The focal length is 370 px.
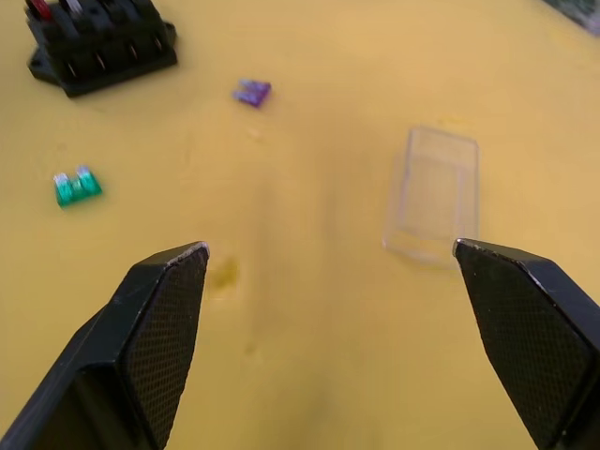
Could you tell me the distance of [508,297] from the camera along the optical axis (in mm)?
78

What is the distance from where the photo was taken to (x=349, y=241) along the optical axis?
6.61 inches

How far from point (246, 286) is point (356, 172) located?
8.2cm

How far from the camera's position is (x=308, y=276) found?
0.157 metres

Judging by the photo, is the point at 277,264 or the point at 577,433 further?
the point at 277,264

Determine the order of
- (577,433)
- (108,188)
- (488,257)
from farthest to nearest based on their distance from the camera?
(108,188), (488,257), (577,433)

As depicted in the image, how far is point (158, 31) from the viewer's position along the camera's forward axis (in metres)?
0.203

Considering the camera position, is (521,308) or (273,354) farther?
(273,354)

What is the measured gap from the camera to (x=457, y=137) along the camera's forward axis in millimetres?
205

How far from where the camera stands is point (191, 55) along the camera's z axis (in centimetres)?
22.1

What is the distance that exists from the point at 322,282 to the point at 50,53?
0.582ft

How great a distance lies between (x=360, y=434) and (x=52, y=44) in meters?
0.221

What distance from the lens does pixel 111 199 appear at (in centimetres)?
16.5

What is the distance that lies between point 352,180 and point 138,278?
133mm

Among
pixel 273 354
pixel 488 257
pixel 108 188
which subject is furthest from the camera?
pixel 108 188

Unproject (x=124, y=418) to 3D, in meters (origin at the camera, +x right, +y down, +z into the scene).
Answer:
(-0.030, 0.033, 0.060)

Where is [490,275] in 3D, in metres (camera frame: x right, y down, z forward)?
(0.044, 0.012, 0.085)

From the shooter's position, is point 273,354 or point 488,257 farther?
point 273,354

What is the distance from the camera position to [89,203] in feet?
0.534

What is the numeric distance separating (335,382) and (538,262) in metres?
0.079

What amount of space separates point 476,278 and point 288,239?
3.49 inches

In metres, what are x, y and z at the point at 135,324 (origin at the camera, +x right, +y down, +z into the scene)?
(-0.028, 0.017, 0.061)

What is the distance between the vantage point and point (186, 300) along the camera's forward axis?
83mm
